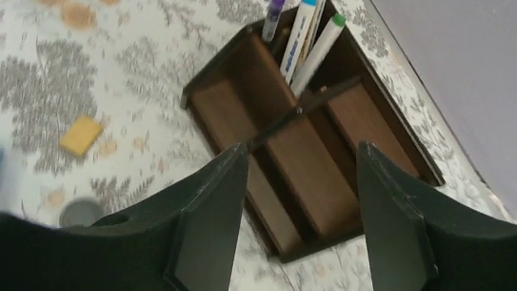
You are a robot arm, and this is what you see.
distance from camera to the organizer @ (228, 98)? Answer in cm. Number only.
Answer: 36.3
Left or right: which way must the jaws travel to line up with the organizer @ (228, 98)?
Answer: left
